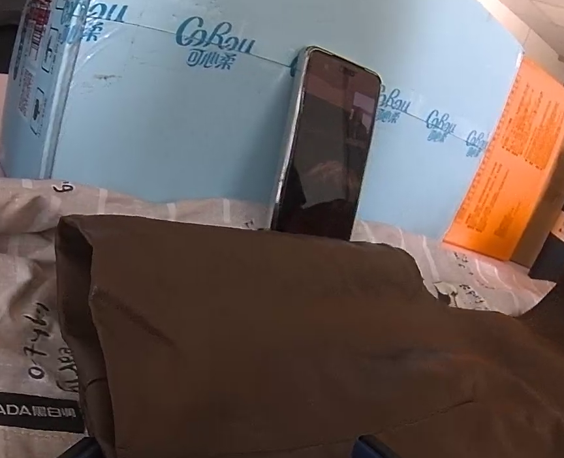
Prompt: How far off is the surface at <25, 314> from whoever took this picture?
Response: 169mm

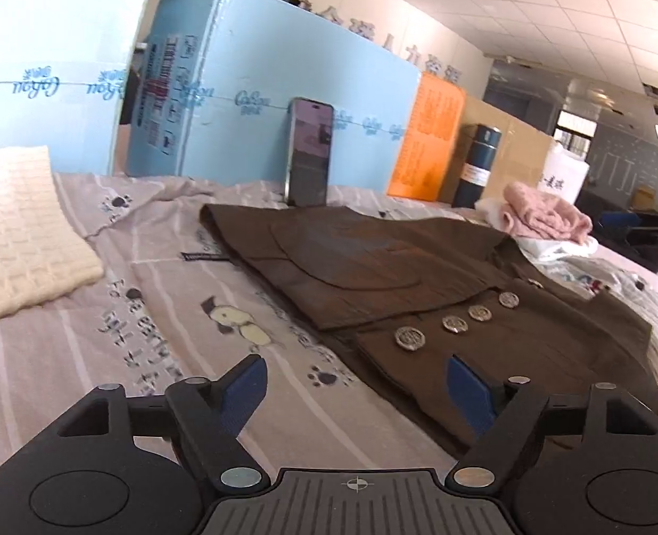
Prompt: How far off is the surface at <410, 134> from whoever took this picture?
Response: 803mm

